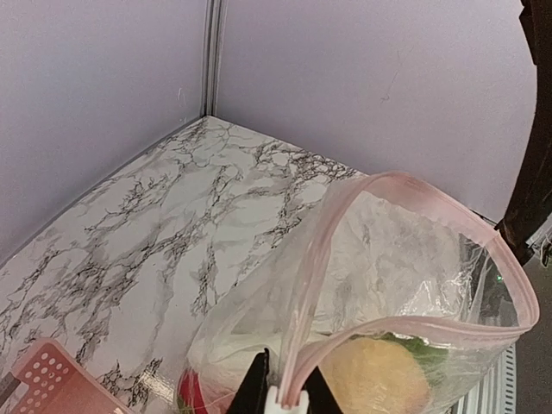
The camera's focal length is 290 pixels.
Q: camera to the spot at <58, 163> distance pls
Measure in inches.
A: Measured from the camera, the spot at <58, 163> is 16.1 in away.
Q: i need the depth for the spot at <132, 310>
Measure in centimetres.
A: The spot at <132, 310> appears at a camera distance of 34.0 cm.
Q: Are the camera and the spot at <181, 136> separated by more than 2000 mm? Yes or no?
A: No
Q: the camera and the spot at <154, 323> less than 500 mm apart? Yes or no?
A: Yes
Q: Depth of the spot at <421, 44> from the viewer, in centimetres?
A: From the lens, the spot at <421, 44> is about 47.8 cm away.
